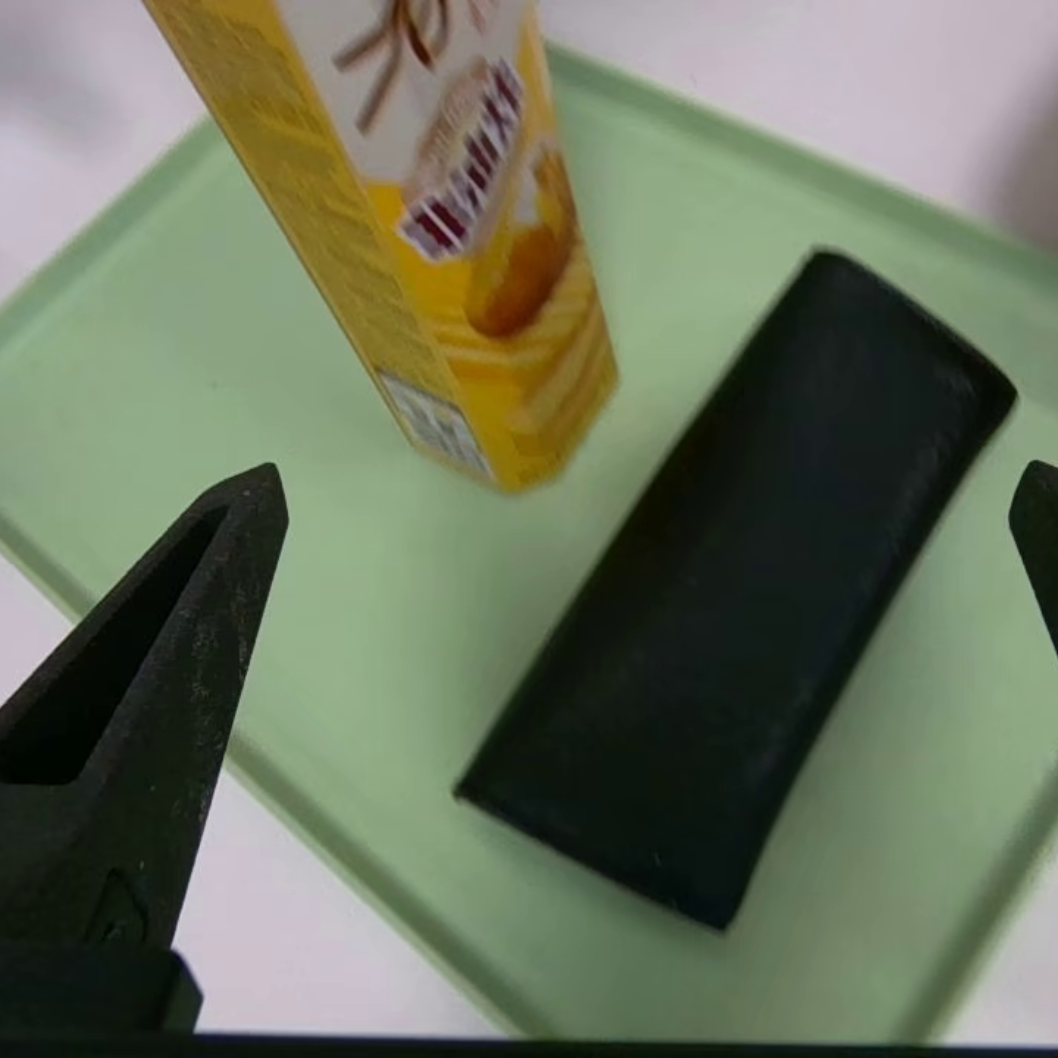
Before I go further, how long is the black pouch located at <650, 739>? No need to be exact. Spell it out. Seventeen centimetres
How far from the camera would you say the green tray located at <160, 369> is? No need to be exact. Spell it out. Thirty-four centimetres
The black pouch located at <650, 739> — how wide is it in reality? No need to be exact. Spell it out. Seven centimetres
Could you figure out which of the black pouch located at <650, 739> and the box located at <375, 97> is farther away? The black pouch
